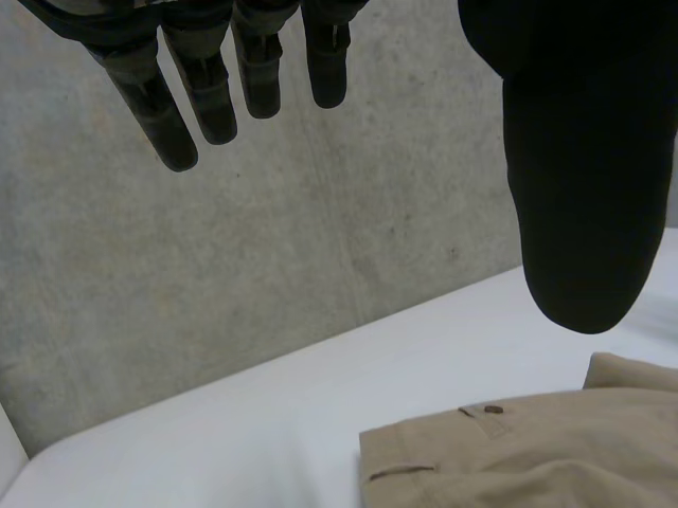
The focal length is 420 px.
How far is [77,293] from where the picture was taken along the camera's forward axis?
0.630m

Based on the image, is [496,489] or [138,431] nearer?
[496,489]

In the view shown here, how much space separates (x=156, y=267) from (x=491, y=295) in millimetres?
572

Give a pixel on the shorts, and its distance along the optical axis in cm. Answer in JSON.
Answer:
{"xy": [530, 449], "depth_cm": 29.7}

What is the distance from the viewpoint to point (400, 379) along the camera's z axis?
1.853ft

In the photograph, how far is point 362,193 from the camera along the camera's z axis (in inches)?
29.11

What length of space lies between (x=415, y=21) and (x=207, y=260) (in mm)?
547

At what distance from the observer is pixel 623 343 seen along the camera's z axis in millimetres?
493

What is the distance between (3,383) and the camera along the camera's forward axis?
0.620 metres

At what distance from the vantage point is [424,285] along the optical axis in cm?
80.3

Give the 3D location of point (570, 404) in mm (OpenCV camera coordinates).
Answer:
(199, 127, 356)

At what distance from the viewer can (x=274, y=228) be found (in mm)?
702

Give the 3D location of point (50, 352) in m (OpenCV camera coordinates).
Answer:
(-0.444, 0.147, 0.631)

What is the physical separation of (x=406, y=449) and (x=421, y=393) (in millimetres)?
161

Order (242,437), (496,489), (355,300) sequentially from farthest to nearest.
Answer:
(355,300)
(242,437)
(496,489)

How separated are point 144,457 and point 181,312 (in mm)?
219

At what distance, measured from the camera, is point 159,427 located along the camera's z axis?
0.611 m
